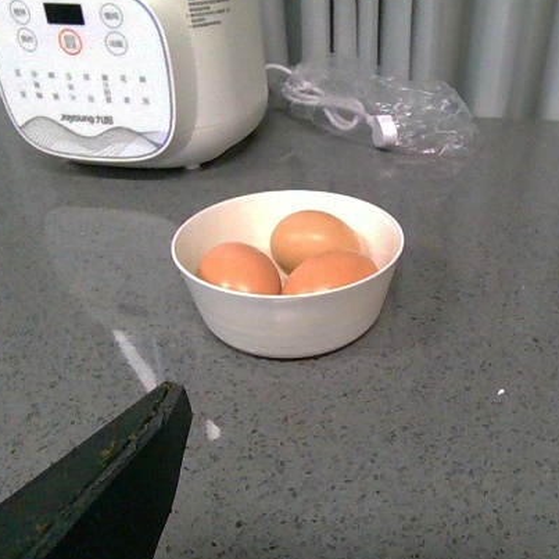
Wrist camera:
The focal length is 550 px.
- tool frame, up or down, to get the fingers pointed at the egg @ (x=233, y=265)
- down
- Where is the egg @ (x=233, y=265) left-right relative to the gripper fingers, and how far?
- left 0.069 metres
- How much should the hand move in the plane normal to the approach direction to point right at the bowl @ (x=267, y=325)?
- left 0.050 metres and down 0.075 metres
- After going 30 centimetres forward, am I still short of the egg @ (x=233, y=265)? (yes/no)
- no
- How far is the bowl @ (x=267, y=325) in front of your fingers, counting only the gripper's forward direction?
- 0.129 metres
